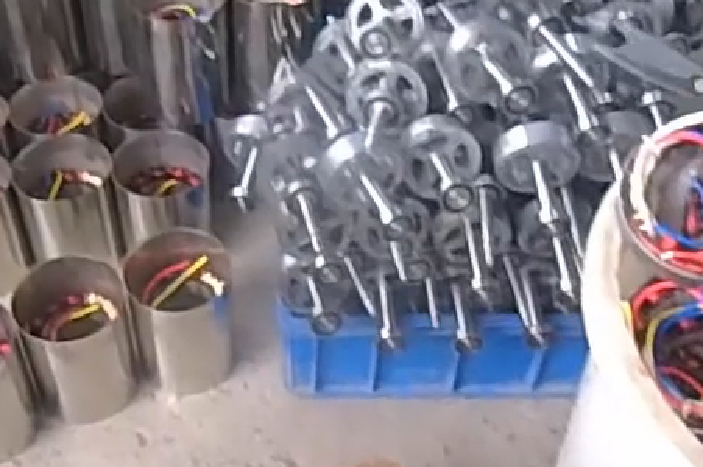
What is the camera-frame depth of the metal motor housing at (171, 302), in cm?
111.5
